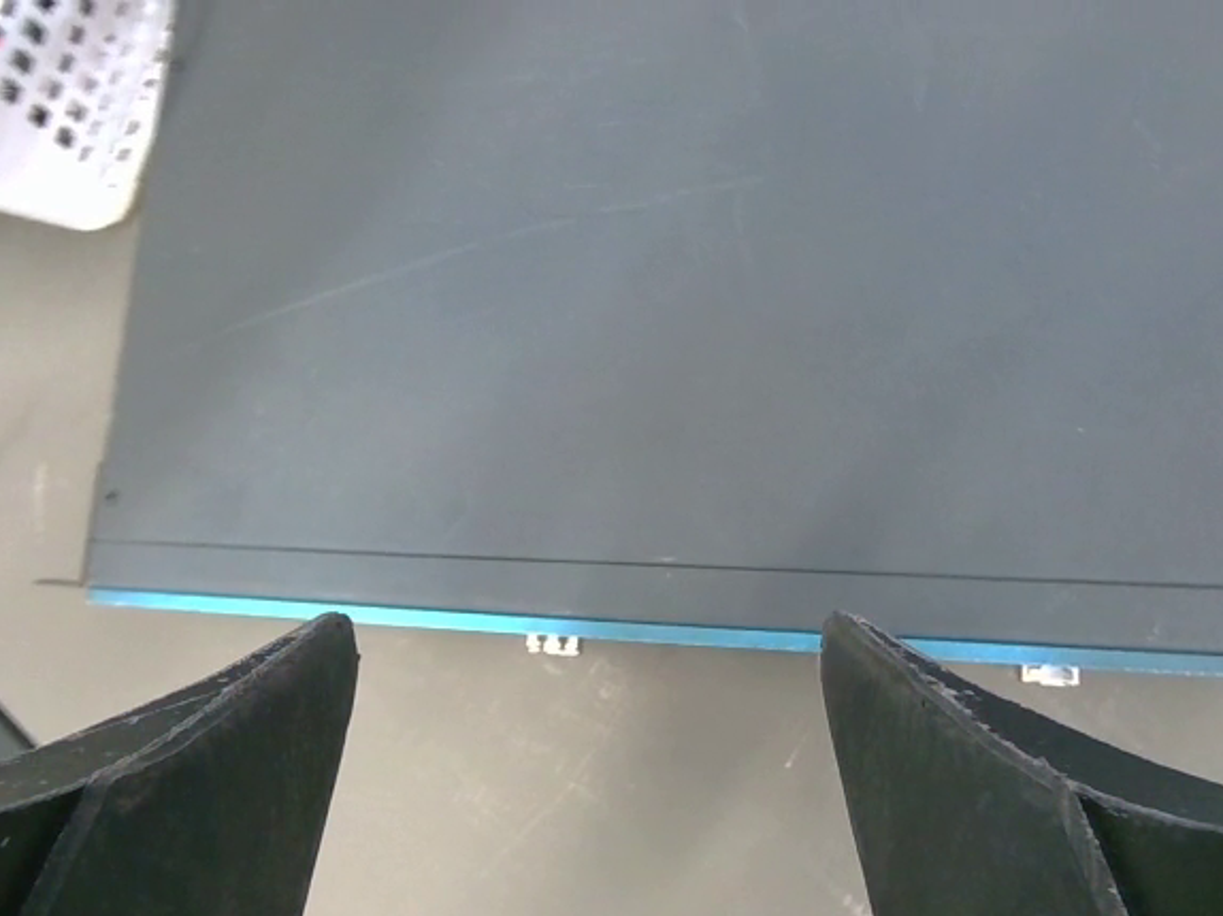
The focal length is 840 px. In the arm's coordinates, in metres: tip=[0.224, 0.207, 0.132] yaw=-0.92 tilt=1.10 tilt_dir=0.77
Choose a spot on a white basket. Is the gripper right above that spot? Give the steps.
White basket: at (52, 94)
Going straight down, the gripper lands at: (676, 661)
Error right in the image: about -0.200 m
Error up in the image: about 0.184 m
Image right, in the arm's axes = (cos(yaw), sin(yaw)) = (cos(-0.92), sin(-0.92)) = (0.606, -0.796)
Image up, in the arm's axes = (-sin(yaw), cos(yaw)) = (0.796, 0.606)
Move = error right * image right + error up * image up = -0.200 * (0.606, -0.796) + 0.184 * (0.796, 0.606) = (0.025, 0.271) m
Target = tip + move = (0.224, 0.207) + (0.025, 0.271) = (0.249, 0.478) m
Distance to move = sqrt(0.025^2 + 0.271^2) = 0.272 m
Lined up (within 0.02 m)? 0.272 >= 0.02, so no
